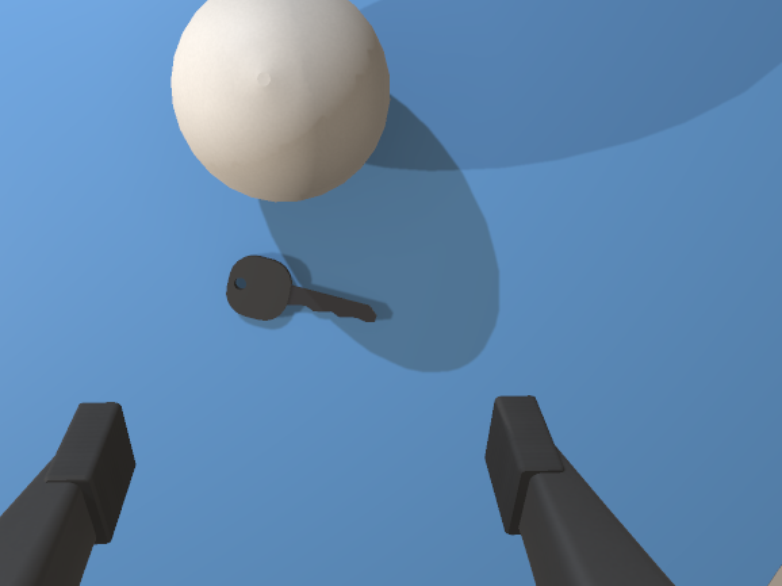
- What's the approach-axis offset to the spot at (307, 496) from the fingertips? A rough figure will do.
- 6 cm forward.
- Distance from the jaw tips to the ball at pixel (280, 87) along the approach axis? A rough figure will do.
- Roughly 5 cm.
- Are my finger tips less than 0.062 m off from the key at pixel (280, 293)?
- No.
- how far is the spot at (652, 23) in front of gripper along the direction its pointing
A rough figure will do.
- 11 cm forward.
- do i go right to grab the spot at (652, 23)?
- Yes.
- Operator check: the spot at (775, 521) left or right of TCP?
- I'm going with right.
